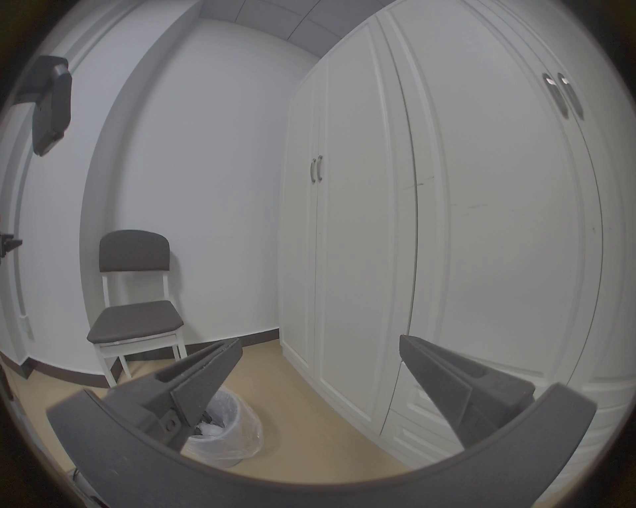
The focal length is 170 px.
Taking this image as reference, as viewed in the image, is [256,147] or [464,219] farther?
[256,147]

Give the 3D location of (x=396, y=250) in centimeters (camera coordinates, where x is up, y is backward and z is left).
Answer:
(1.6, -40.2, -19.5)

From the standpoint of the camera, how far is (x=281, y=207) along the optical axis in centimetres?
96.3

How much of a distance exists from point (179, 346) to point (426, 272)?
869 millimetres

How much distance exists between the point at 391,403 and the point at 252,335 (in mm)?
1046

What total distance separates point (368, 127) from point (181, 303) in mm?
1289

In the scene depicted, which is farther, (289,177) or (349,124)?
(289,177)

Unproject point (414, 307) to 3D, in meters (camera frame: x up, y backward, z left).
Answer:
(-0.119, -0.362, -0.226)

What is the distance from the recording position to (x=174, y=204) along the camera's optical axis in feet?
2.645

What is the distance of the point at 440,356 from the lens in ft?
0.199

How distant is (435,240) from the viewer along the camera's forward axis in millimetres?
322

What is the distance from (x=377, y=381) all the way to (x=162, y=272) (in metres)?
1.117

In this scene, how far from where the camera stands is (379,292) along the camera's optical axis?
44.6 cm

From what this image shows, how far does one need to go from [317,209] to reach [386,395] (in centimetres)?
69.5

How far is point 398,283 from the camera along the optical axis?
0.398 metres

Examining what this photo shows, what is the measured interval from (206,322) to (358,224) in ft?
3.613

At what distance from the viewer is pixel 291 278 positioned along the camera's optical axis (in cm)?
87.6

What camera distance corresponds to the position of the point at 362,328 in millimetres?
495

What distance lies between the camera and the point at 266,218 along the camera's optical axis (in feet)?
3.821

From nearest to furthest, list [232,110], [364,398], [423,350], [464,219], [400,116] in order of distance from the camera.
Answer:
[423,350], [464,219], [400,116], [364,398], [232,110]

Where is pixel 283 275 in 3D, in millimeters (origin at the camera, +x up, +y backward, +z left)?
(-106, -949, 193)

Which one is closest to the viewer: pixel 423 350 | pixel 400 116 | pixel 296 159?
pixel 423 350
